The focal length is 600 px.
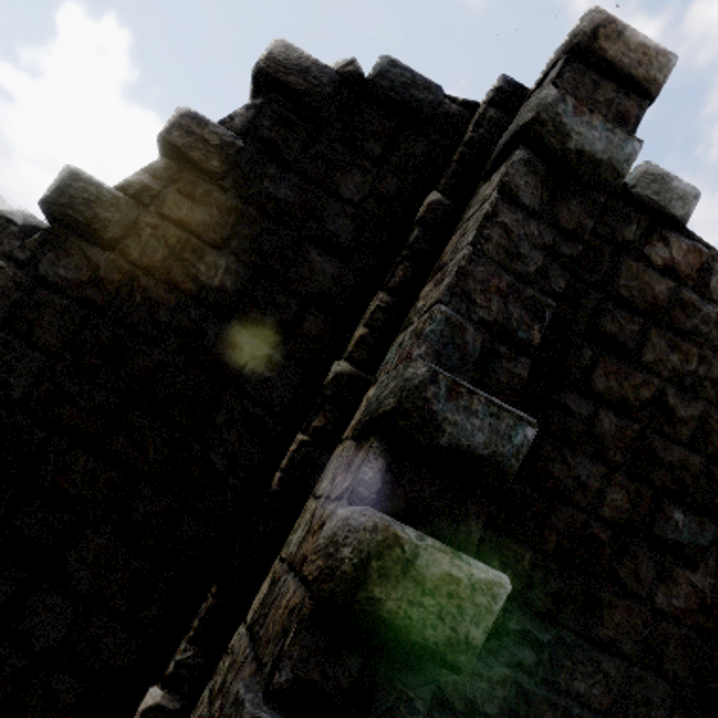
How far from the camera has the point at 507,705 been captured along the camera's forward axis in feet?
15.4

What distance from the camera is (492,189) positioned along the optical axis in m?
4.51

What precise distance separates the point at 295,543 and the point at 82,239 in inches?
114

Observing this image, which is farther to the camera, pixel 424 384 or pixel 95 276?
pixel 95 276

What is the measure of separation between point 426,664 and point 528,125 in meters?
3.53

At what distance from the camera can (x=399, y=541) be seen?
8.72 ft

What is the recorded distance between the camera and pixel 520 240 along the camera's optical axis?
14.1 feet

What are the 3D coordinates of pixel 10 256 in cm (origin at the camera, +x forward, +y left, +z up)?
(448, 269, 79)

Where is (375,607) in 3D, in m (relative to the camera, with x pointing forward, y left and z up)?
(2.56, -0.07, -1.08)

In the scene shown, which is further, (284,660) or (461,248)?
(461,248)

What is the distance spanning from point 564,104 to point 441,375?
2369 mm

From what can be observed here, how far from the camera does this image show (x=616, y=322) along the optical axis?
226 inches

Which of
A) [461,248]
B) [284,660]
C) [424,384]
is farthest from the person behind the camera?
[461,248]

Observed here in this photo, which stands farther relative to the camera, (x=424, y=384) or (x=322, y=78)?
(x=322, y=78)

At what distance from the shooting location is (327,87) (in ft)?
17.7

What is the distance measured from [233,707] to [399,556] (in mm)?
1018

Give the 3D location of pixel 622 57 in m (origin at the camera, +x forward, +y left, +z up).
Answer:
(4.91, -1.92, 2.21)

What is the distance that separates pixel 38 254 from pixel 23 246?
0.13 meters

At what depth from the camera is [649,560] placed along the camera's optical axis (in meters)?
5.28

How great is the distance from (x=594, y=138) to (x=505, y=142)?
0.59 m

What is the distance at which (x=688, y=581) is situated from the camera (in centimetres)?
533

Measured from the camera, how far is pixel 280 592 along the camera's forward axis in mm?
3384

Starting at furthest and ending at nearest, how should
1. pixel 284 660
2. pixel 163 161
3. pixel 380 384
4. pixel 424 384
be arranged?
pixel 163 161 → pixel 380 384 → pixel 424 384 → pixel 284 660
